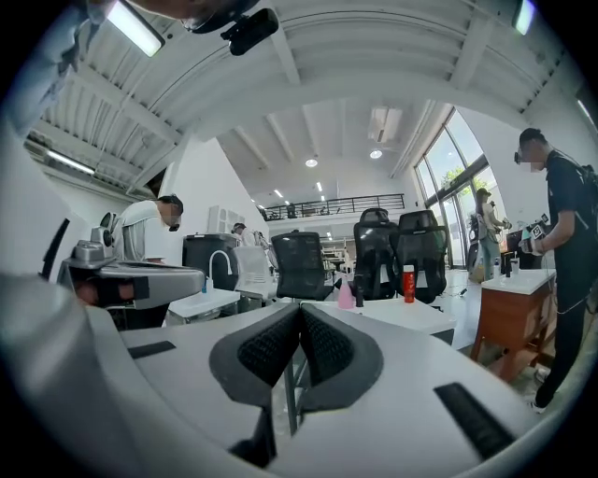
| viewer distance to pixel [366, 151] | 4.80 meters. |
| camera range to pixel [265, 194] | 6.50 meters. |
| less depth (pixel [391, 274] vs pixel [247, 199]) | Pixel [391, 274]. |
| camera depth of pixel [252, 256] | 1.39 meters. |
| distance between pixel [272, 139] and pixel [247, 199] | 2.77 meters. |
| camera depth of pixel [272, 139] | 4.84 meters. |
